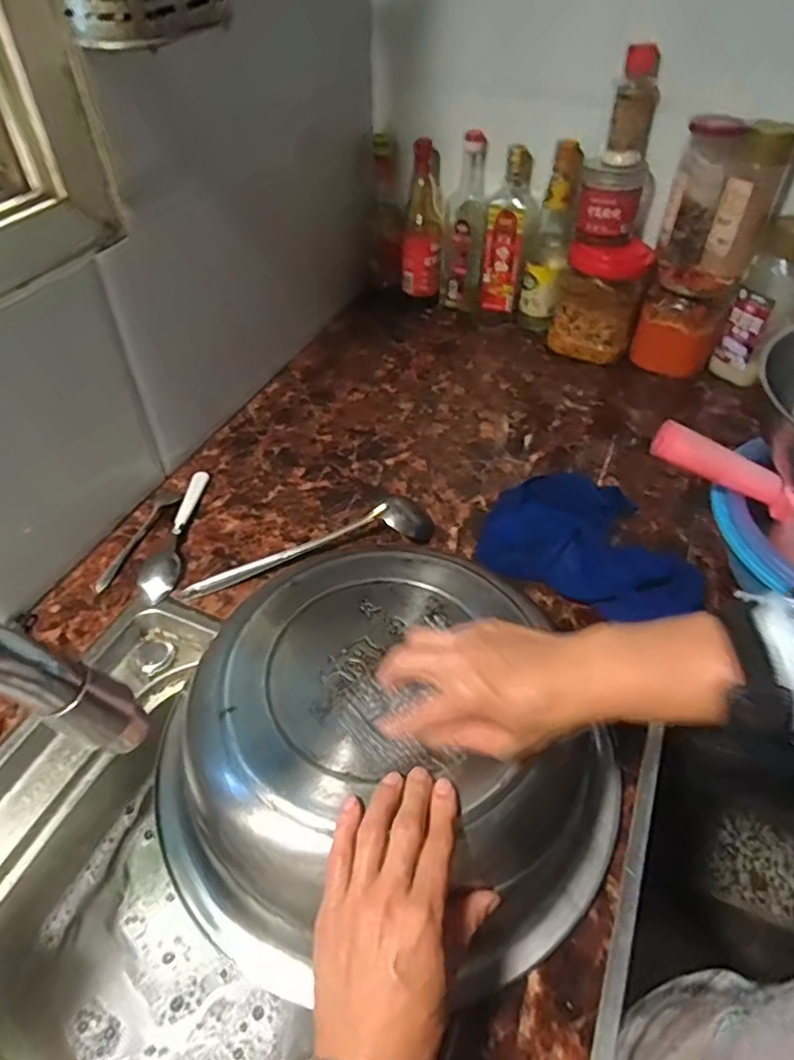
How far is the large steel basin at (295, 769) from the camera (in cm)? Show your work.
Edge pixels: (153, 781), (623, 784)
True span ≈ 33.9 cm
Span in pixels = √((623 - 153)² + (784 - 781)²) = 470 px
Focal length ≈ 630 px
Depth = focal length · true span / span in pixels = 630 · 33.9 / 470 = 45.4 cm
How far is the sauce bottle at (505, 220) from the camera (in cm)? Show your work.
Edge pixels: (521, 144), (492, 314)
True span ≈ 26.0 cm
Span in pixels = √((521 - 492)² + (314 - 144)²) = 172 px
Depth = focal length · true span / span in pixels = 630 · 26.0 / 172 = 95.2 cm
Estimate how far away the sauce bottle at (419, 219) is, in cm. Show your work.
Edge pixels: (428, 138), (419, 300)
True span ≈ 25.0 cm
Span in pixels = √((428 - 419)² + (300 - 138)²) = 162 px
Depth = focal length · true span / span in pixels = 630 · 25.0 / 162 = 97.2 cm
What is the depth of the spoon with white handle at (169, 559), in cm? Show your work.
Edge pixels: (210, 477), (143, 598)
True span ≈ 15.2 cm
Span in pixels = √((210 - 143)² + (598 - 477)²) = 138 px
Depth = focal length · true span / span in pixels = 630 · 15.2 / 138 = 69.4 cm
